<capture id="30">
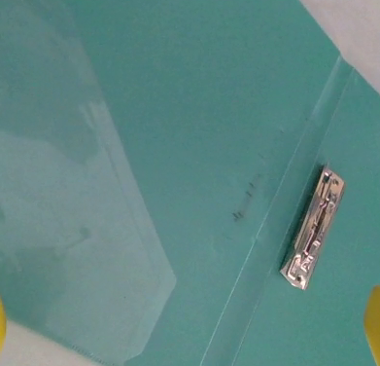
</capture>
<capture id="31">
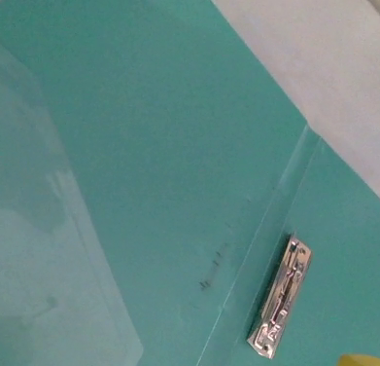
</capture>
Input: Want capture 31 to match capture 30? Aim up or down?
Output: Down
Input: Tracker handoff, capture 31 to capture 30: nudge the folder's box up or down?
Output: Up
